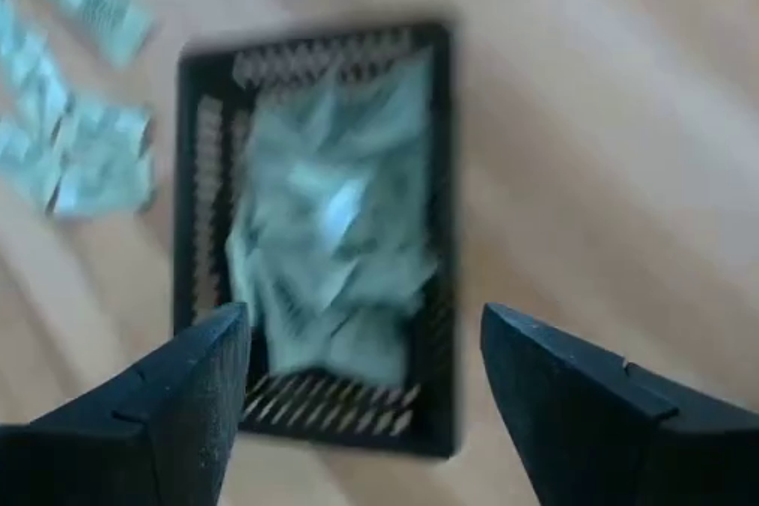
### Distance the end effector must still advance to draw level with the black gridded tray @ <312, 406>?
69 mm

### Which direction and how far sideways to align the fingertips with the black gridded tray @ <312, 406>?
17 mm to the left

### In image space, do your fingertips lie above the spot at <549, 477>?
yes

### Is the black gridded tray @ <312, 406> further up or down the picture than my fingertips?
down

